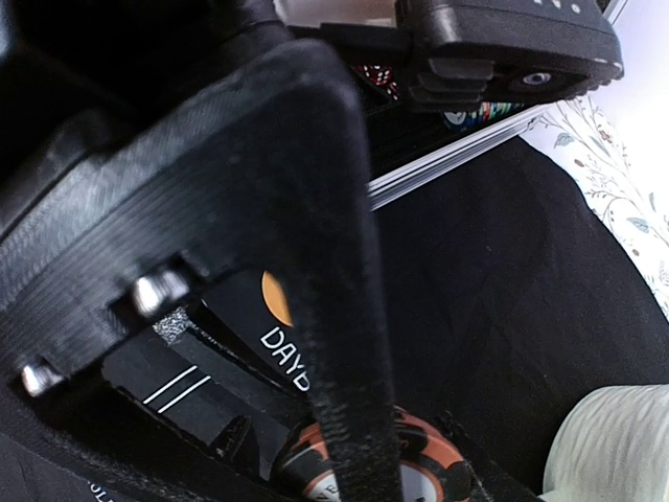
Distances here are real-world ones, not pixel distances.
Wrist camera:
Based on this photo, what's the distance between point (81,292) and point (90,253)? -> 5mm.
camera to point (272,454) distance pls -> 146mm.
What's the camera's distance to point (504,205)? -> 213mm.
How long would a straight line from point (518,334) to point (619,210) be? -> 158mm.
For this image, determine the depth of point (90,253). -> 27mm.
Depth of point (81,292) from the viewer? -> 28mm.
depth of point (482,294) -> 188mm.
